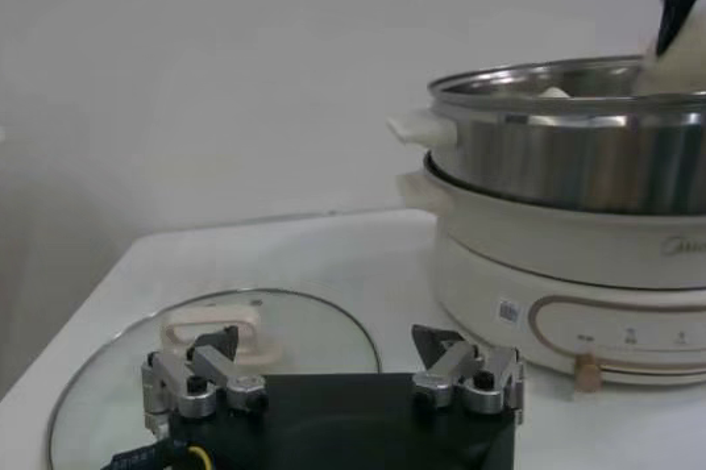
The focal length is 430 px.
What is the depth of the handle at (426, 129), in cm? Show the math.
Real size ~ 5.6 cm
Opposite edges: (390, 129), (456, 129)
Apparent size = 456 - 390 = 66 px
Depth = focal length * real size / apparent size = 430 * 5.6 / 66 = 36.5 cm
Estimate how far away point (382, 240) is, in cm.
61.2
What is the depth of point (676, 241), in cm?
26.7
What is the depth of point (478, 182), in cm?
33.3
